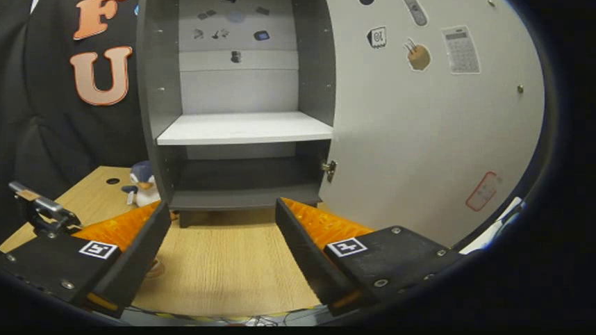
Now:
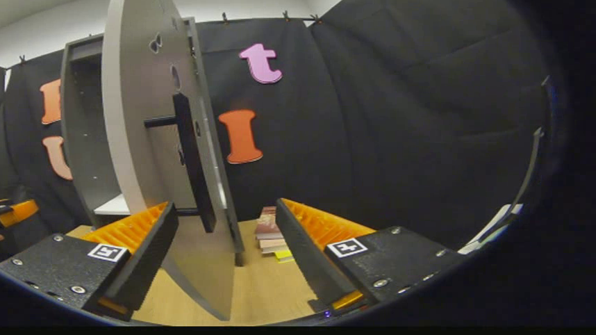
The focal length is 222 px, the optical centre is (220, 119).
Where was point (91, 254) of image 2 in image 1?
on the gripper
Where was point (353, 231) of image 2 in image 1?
on the gripper
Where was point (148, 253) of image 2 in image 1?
on the gripper
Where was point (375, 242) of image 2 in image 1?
on the gripper
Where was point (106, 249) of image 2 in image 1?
on the gripper
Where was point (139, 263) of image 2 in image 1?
on the gripper
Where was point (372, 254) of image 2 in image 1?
on the gripper
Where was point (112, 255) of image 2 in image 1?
on the gripper
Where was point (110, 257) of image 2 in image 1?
on the gripper
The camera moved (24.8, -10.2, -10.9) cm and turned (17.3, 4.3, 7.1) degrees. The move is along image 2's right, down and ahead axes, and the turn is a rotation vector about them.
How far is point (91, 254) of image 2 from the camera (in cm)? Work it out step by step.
Same point in image 1: it moves with the camera, so can't triangulate
Estimated depth ≈ 6.2 cm
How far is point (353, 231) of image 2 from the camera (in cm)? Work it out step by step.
Same point in image 1: it moves with the camera, so can't triangulate
Estimated depth ≈ 8.3 cm
